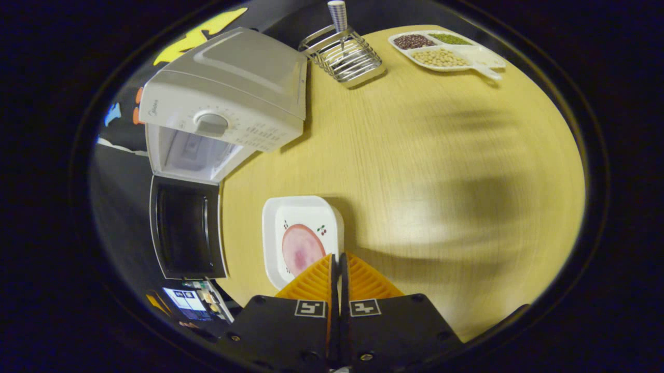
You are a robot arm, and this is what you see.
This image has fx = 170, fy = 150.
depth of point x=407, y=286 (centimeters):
12.1
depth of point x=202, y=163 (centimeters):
39.3
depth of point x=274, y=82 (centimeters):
18.1
